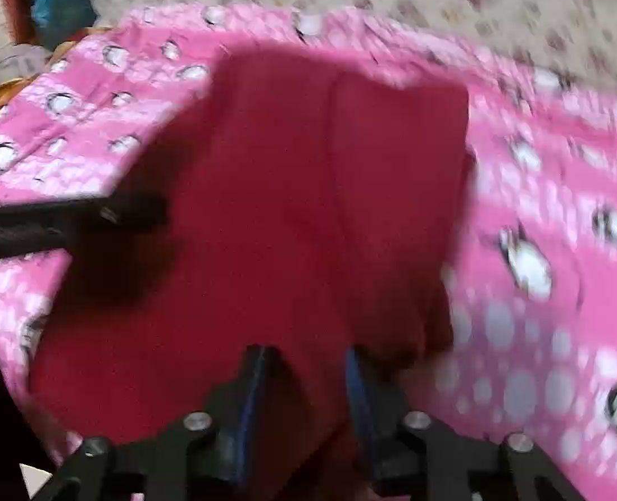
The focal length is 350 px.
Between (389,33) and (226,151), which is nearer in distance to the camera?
(226,151)

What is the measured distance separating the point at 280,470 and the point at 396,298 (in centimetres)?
6.7

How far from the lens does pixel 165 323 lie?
5.41 inches

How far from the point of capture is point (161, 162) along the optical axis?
0.591 ft

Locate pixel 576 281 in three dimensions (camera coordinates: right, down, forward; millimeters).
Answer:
(158, 16, 157)

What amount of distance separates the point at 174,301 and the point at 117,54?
587 millimetres

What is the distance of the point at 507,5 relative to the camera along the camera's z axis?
11.64 inches

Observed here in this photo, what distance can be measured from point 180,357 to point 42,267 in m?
0.202

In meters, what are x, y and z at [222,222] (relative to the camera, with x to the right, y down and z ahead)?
(-0.038, -0.013, 0.149)

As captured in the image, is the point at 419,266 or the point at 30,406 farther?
the point at 30,406

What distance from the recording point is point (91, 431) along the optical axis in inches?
5.01

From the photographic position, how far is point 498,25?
1.001 feet

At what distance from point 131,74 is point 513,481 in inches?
26.00

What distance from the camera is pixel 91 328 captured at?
5.76 inches

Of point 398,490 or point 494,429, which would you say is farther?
point 494,429

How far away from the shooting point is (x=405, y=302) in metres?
0.112

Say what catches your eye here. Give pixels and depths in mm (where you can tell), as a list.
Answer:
- pink blanket (599, 276): 155 mm
- blue bag (60, 4)

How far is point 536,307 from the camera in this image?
15.2 centimetres
